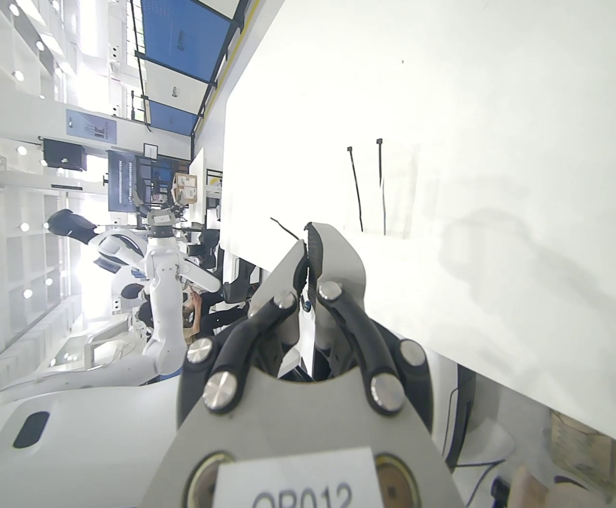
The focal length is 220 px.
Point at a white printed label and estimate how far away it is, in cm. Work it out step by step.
Pixel: (340, 478)
Endpoints: (217, 477), (377, 477)
Span in the image = 377 - 217 = 160 px
Real span ~ 3.2 cm
Depth = focal length * real span / span in the image = 220 * 3.2 / 160 = 4.4 cm
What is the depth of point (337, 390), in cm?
5.9
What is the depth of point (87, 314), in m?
4.061
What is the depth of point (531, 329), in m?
0.149
